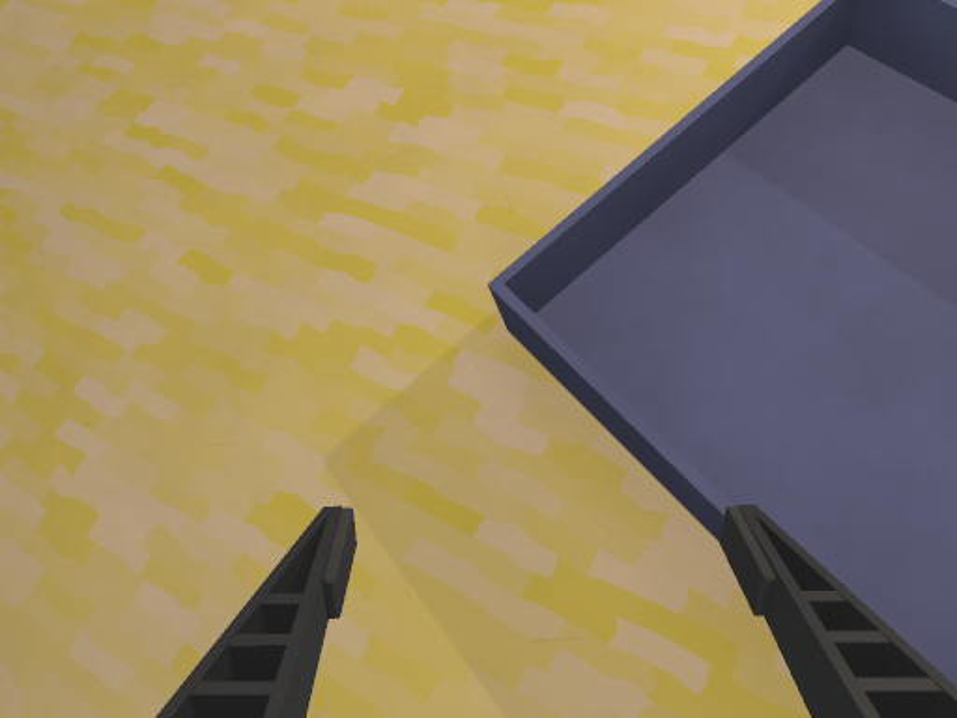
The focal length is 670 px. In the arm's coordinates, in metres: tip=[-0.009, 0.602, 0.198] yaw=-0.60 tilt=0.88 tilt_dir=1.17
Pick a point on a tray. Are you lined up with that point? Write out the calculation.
Tray: at (785, 305)
Going straight down, the gripper lands at: (598, 591)
Error right in the picture ≈ 0.079 m
Error up in the picture ≈ 0.102 m
Picture right, in the arm's axes = (cos(yaw), sin(yaw)) = (cos(-0.60), sin(-0.60)) = (0.825, -0.565)
Picture up, in the arm's axes = (-sin(yaw), cos(yaw)) = (0.565, 0.825)
Move = error right × picture right + error up × picture up = 0.079 × (0.825, -0.565) + 0.102 × (0.565, 0.825) = (0.123, 0.040) m
Goal = tip + move = (-0.009, 0.602) + (0.123, 0.040) = (0.114, 0.642) m
Length of the move = √(0.123² + 0.040²) = 0.129 m
Lined up (within 0.02 m)? 0.129 ≥ 0.02, so no
